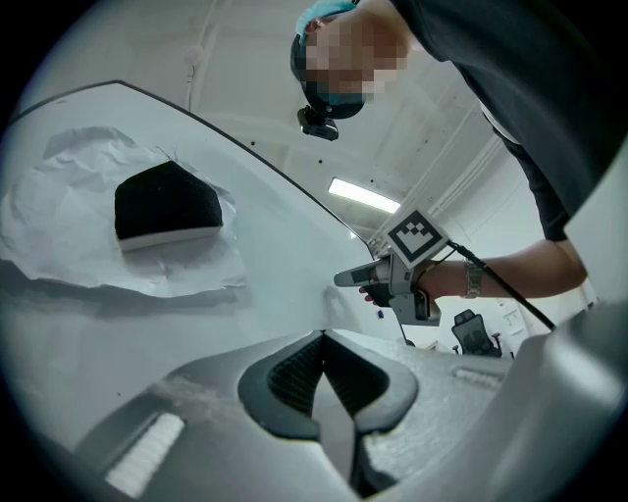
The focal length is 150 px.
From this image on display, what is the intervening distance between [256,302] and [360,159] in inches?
107.76

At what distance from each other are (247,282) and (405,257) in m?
0.198

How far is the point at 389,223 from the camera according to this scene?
9.013 feet

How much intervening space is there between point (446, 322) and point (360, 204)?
9.458 feet

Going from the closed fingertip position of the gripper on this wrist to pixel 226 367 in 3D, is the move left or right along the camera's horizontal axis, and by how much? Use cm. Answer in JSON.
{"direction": "left", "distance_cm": 4.8}

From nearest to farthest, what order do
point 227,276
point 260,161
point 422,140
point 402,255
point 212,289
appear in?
point 212,289 → point 227,276 → point 402,255 → point 260,161 → point 422,140

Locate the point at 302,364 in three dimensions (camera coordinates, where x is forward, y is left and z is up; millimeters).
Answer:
(73, 8, -64)

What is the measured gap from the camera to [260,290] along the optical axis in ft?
0.581

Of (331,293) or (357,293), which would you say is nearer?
(331,293)

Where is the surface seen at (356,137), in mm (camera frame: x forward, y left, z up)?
(1978, -630, 1864)

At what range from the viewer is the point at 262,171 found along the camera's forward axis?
0.349m

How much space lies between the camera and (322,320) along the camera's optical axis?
0.232m

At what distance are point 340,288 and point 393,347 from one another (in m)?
0.262

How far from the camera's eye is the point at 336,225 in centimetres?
55.7

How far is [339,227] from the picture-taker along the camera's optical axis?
57.5 cm

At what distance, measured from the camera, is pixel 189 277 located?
11.5cm

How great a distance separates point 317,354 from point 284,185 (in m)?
0.417

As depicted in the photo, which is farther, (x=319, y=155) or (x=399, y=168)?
(x=399, y=168)

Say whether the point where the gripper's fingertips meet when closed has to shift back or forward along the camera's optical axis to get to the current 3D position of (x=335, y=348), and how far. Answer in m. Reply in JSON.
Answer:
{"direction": "back", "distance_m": 0.026}

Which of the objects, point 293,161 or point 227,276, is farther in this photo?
point 293,161

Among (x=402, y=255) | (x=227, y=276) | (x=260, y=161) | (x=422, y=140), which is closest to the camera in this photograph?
(x=227, y=276)

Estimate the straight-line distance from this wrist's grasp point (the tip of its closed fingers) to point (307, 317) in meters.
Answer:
0.112

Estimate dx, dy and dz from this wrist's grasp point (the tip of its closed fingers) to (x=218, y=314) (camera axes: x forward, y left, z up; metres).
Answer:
(0.014, 0.105, -0.006)

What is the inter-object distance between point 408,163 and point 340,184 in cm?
192.9

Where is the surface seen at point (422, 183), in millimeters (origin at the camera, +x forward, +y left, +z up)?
(2096, -1806, 1204)

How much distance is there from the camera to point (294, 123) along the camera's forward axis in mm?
1672

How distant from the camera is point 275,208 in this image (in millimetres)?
303
